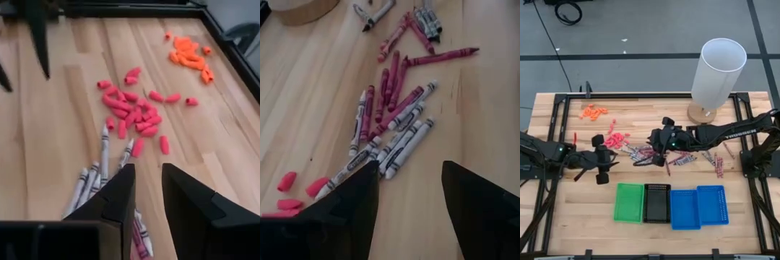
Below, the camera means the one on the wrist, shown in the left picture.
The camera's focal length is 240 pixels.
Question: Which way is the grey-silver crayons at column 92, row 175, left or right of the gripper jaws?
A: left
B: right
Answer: A

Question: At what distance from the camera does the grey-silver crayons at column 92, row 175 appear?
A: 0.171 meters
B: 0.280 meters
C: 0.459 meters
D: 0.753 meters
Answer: B

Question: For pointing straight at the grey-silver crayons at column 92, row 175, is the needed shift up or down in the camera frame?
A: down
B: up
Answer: A

